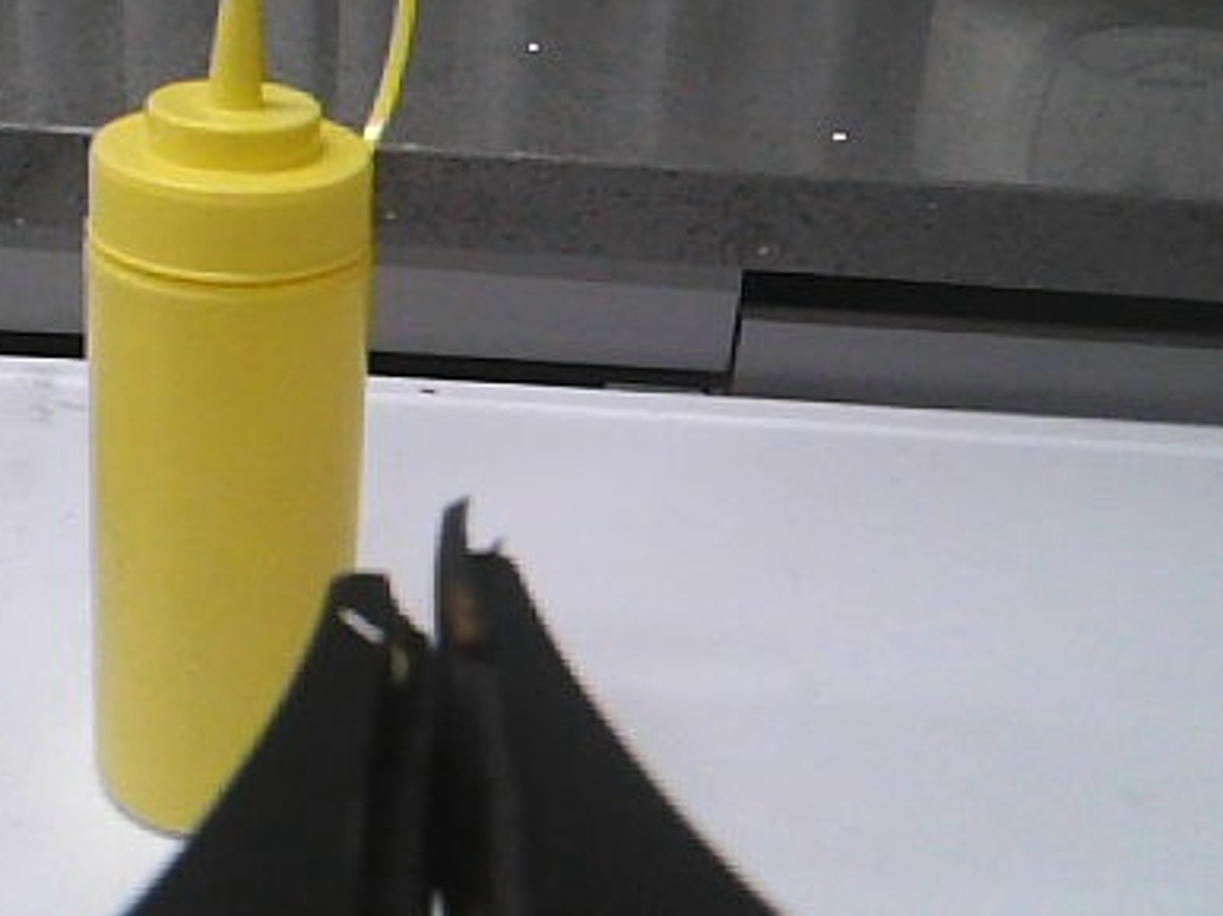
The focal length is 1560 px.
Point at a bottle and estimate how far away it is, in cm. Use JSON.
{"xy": [229, 229], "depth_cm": 31.1}
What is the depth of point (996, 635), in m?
0.471
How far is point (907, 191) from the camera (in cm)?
57.2
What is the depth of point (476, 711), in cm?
9.0
